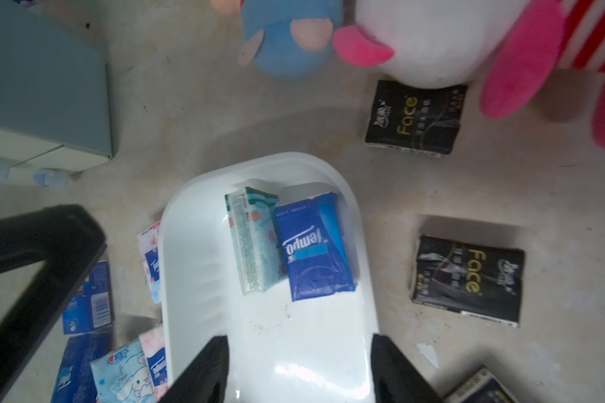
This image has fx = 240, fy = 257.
(1) Is the black packet near 415,116 on the right-hand or left-hand side of the box near 87,315 in this picture?
Solution: Right
(2) The blue packet near 321,276 stays put; if you carried the box near 87,315 there, would you move it right or left across the image?
Solution: Right
(3) hey, quick one: if someone slid the black packet near 415,116 over to the box near 87,315, would it be getting closer to the camera or farther from it?
Solution: Farther
(4) Which direction on screen, down or up, brings the box near 87,315 to the black packet near 415,116?
Solution: Up
